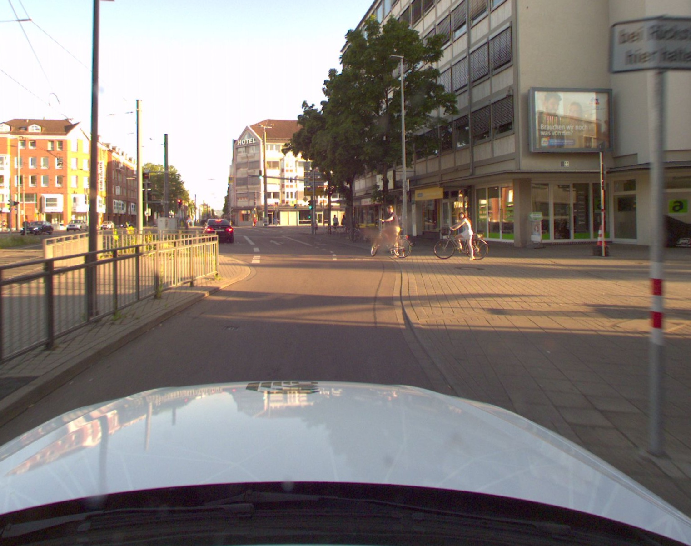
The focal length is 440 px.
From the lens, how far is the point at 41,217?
231 feet

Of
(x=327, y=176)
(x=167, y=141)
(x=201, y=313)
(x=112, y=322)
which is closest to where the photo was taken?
(x=112, y=322)

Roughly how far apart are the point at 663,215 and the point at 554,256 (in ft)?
20.3

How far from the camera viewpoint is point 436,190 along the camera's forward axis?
24634 millimetres

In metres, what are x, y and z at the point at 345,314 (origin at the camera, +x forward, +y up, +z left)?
(6.98, -0.60, 0.05)

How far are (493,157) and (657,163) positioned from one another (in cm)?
611

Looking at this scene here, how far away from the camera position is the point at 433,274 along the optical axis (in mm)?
11705

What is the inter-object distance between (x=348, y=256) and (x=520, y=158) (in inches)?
365

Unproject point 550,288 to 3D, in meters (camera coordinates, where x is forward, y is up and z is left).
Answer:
(9.92, -0.24, -4.08)

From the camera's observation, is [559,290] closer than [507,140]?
Yes

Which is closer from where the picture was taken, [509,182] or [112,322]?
[112,322]

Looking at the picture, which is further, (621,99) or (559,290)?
(621,99)

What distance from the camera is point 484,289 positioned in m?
9.57

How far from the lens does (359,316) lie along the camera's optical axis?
6.95m

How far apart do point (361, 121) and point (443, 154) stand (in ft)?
21.0

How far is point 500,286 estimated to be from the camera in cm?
1002

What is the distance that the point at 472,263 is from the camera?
14.7m

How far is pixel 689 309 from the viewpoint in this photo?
799cm

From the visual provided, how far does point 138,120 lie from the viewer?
1696cm

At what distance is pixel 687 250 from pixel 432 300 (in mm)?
15124

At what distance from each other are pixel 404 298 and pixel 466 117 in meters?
18.8

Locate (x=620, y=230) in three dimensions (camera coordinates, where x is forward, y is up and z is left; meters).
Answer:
(21.95, 2.04, -12.08)

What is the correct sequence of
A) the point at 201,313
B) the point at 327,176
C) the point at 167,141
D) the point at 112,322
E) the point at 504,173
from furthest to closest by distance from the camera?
the point at 327,176, the point at 167,141, the point at 504,173, the point at 201,313, the point at 112,322
